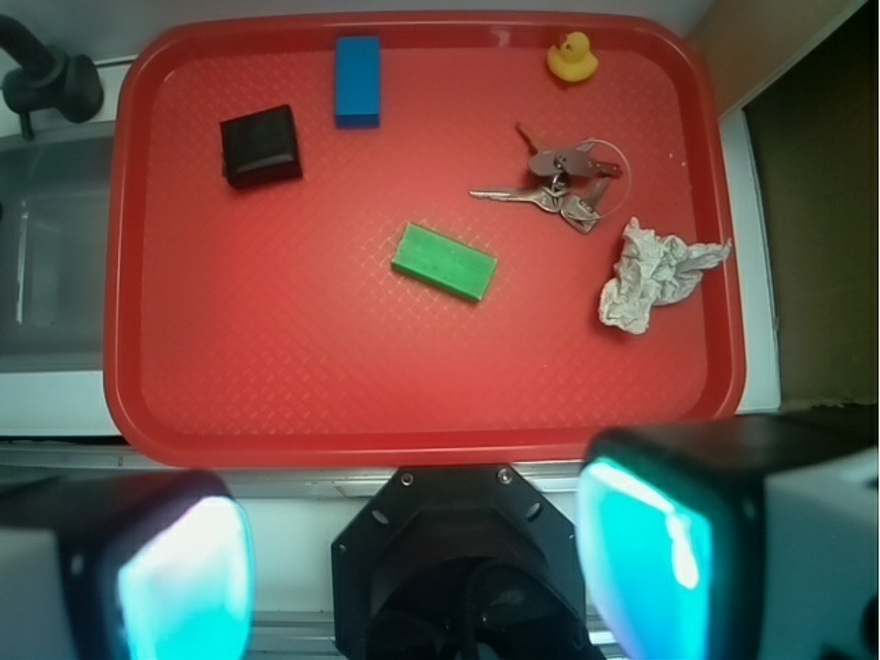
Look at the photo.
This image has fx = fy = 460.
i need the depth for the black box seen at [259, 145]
27.8 cm
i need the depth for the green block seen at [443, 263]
28.3 cm
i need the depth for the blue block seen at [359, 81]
29.6 cm
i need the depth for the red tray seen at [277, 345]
28.9 cm
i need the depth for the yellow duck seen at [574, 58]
29.7 cm
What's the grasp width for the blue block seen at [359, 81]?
2.9 cm
